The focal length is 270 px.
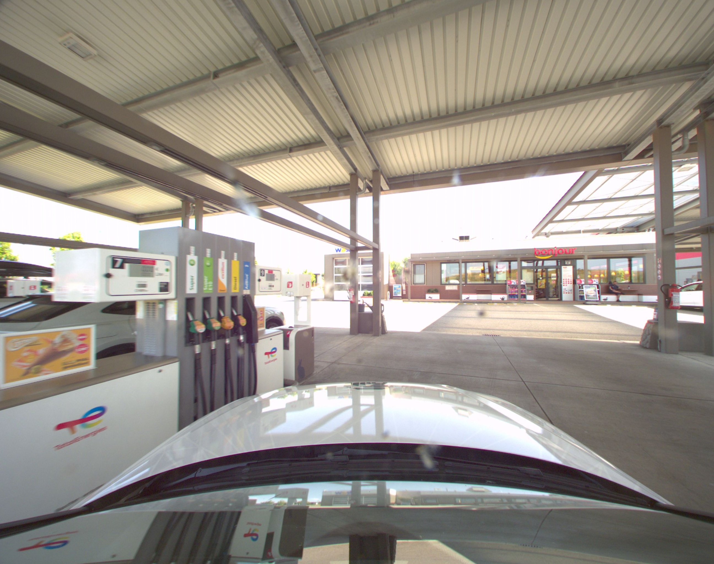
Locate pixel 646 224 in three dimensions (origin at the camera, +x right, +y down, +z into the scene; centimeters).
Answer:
(1751, -343, 1641)

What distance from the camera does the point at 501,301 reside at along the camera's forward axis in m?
18.0

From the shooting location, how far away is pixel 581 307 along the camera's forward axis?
14.4m

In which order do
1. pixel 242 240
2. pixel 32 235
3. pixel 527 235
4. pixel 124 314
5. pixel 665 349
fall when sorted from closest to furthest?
1. pixel 242 240
2. pixel 124 314
3. pixel 665 349
4. pixel 32 235
5. pixel 527 235

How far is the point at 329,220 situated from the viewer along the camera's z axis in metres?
4.66

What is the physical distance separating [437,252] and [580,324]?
1259 cm

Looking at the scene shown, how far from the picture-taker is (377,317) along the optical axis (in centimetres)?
761

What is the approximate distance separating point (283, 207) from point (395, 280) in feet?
62.1

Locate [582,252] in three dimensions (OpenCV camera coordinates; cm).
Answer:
(1377, -173, 1666)

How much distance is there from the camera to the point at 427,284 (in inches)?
838

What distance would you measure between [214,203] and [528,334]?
8245 millimetres

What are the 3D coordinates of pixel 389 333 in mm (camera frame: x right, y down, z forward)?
(795, 1543, 7810)

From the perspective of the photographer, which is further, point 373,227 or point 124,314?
point 373,227

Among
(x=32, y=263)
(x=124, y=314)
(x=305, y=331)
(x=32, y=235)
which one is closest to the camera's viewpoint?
(x=124, y=314)

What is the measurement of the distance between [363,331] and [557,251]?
682 inches

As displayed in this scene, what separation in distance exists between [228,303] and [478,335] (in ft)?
22.4

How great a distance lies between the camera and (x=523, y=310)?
44.5ft

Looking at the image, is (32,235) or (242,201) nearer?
(242,201)

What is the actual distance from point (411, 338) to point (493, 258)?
13979 millimetres

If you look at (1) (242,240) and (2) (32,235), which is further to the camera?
(2) (32,235)

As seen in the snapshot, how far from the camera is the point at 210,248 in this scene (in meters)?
2.60

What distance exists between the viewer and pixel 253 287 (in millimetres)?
3158

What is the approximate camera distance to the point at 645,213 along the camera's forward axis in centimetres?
1478
